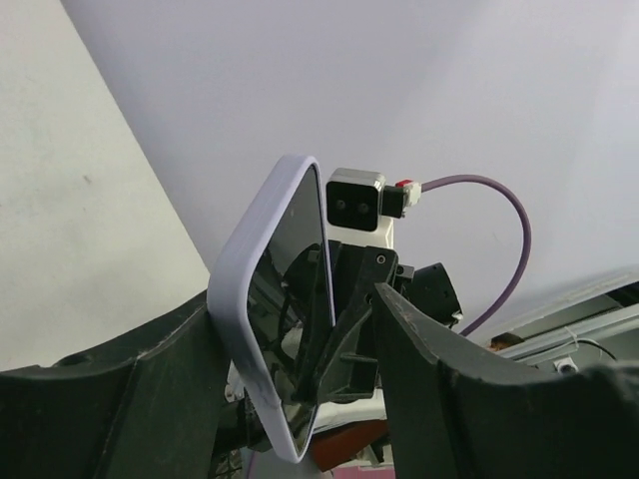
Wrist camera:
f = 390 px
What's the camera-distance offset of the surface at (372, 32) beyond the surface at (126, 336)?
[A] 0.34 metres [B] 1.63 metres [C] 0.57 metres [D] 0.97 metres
C
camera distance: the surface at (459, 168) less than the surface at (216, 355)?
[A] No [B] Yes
A
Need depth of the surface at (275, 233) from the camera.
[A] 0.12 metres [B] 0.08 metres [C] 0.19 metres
A
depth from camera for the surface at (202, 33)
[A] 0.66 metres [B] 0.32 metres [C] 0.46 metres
A
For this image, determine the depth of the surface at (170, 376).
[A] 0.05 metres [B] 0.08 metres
B
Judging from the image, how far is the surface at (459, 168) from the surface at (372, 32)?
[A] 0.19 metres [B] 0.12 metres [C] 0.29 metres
C
